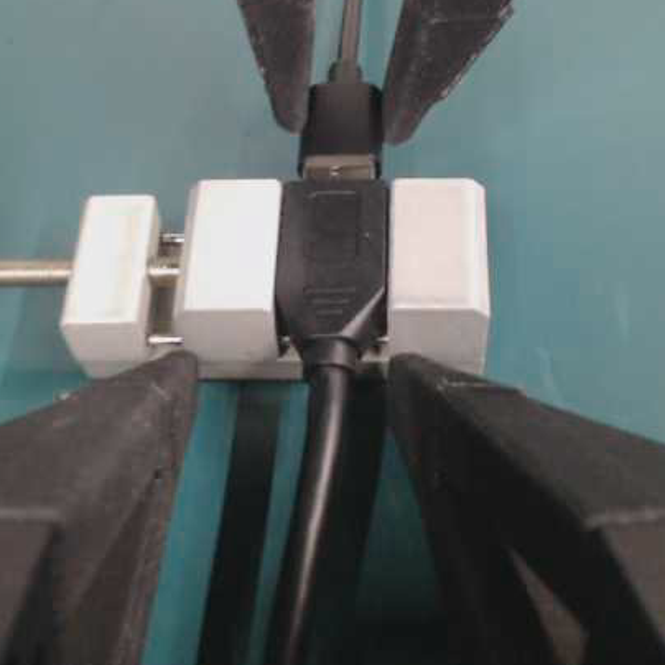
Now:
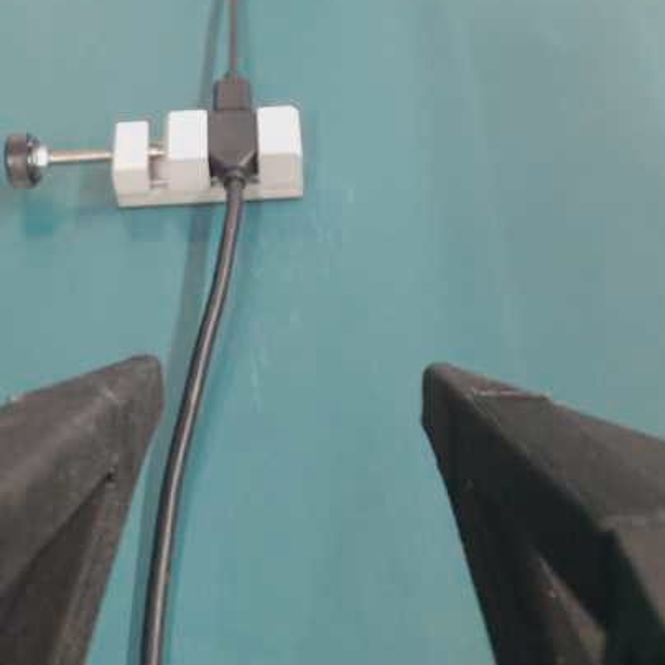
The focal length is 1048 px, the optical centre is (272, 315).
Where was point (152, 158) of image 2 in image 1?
[155, 286]
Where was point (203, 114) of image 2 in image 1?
[271, 191]
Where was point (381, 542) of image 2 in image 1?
out of view
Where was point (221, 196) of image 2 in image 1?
[301, 375]
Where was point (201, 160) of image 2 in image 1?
[260, 313]
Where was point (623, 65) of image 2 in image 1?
out of view
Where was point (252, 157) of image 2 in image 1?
[375, 306]
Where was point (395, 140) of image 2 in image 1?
out of view
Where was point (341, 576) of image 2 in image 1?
out of view
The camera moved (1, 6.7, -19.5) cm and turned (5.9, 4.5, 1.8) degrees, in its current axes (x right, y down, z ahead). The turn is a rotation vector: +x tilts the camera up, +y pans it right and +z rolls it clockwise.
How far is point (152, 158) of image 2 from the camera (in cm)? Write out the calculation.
Same point in image 1: (155, 286)
Lens distortion: small
With the camera's turn undone = (155, 286) rotated by (-5.9, -4.5, -1.8) degrees = (71, 399)
Shift in y = 399 - 158 = 241 px
Pixels from centre = 399 - 315 = 84 px
Depth = (focal length × move down - pixels from centre × move ahead) / shift = (1048 × 6.7 - 84 × (-19.5)) / 241 = (7021.6 - (-1638)) / 241 = 8659.6 / 241 = 35.9 cm
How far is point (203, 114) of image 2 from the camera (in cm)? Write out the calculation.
Same point in image 1: (271, 191)
Lens distortion: small
With the camera's turn undone = (271, 191) rotated by (-5.9, -4.5, -1.8) degrees = (187, 301)
Shift in y = 301 - 114 = 187 px
Pixels from centre = 301 - 315 = -14 px
Depth = (focal length × move down - pixels from centre × move ahead) / shift = (1048 × 6.7 - (-14) × (-19.5)) / 187 = (7021.6 - 273) / 187 = 6748.6 / 187 = 36.1 cm
